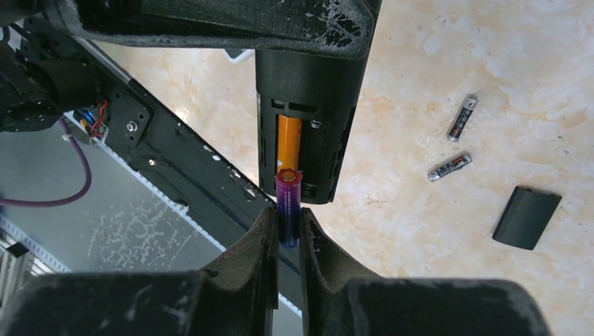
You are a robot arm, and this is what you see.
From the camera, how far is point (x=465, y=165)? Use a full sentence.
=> The distance between the lens and point (x=465, y=165) is 29.3 cm.
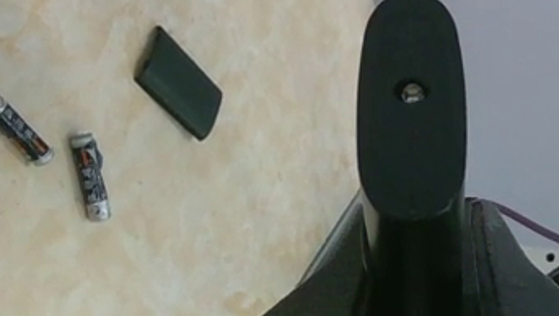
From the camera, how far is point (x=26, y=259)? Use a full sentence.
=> The distance between the lens and point (x=26, y=259) is 33.9 cm.
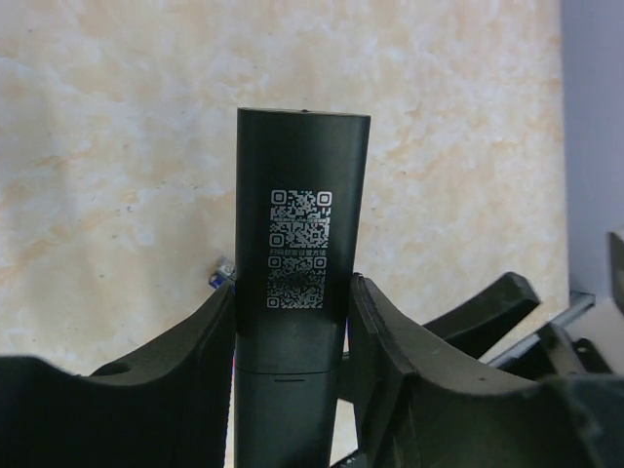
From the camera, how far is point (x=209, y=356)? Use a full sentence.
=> The distance between the lens and point (x=209, y=356) is 8.4 cm.
